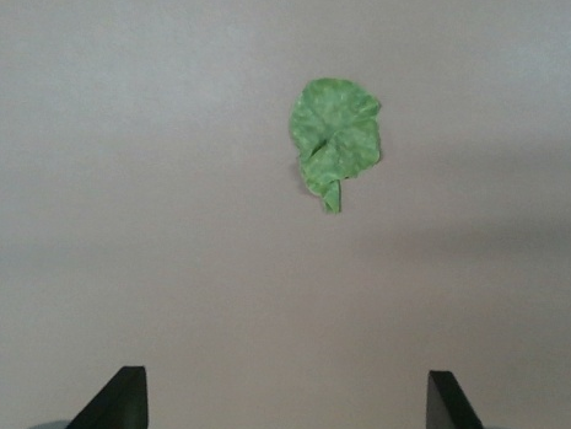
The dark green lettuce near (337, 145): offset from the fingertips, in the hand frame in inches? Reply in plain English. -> Roughly 1.2 inches to the right, 4.2 inches up and 14.8 inches forward.
